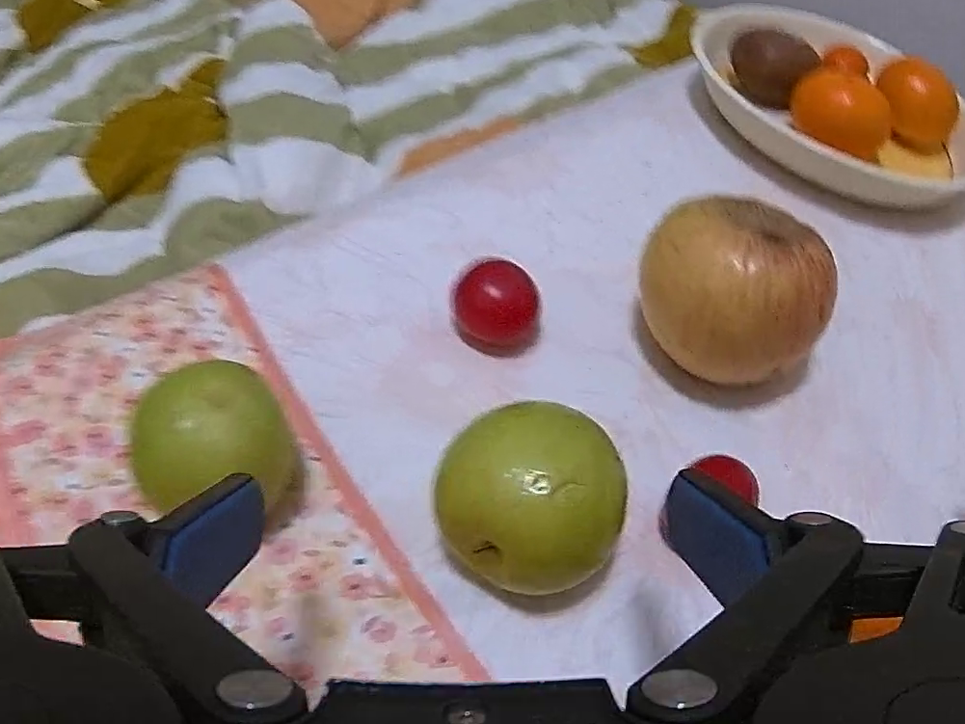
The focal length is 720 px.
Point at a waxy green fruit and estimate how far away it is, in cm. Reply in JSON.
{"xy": [531, 496], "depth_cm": 17.7}
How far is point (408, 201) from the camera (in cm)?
32.1
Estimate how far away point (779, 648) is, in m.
0.07
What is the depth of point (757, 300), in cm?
21.7
